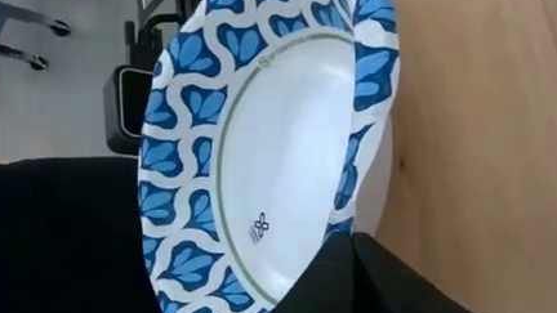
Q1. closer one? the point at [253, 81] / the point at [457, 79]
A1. point at [457, 79]

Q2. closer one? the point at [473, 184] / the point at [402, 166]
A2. point at [473, 184]

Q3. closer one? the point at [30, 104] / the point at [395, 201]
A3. point at [395, 201]

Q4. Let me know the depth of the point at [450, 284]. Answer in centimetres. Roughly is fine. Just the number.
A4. 14

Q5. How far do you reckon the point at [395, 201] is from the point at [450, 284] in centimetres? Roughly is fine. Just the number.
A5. 4

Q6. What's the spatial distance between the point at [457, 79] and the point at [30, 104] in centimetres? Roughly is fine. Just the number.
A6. 350

